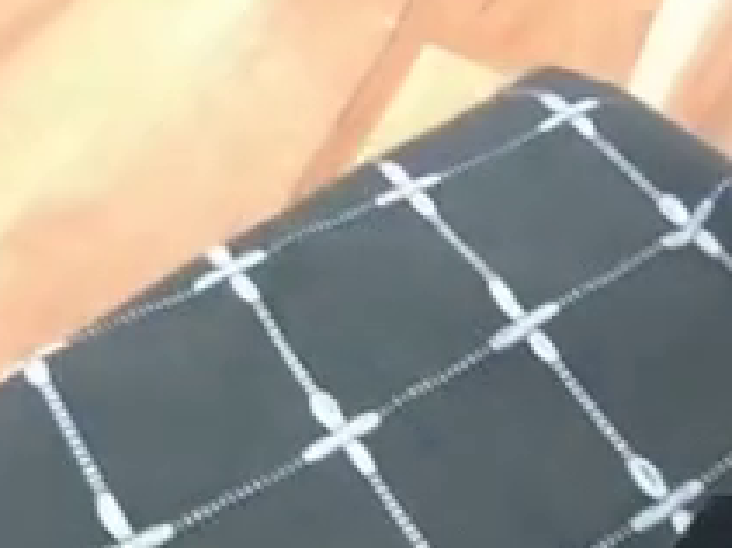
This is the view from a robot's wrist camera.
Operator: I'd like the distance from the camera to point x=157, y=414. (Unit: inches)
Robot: 6.8 in.
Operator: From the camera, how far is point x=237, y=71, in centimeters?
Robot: 23.9 cm.
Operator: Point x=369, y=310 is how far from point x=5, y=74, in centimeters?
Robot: 8.9 cm.
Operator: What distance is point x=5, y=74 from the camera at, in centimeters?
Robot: 23.1 cm.
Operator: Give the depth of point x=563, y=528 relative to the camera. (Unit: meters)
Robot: 0.161 m.
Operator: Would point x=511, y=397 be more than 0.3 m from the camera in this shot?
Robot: No.
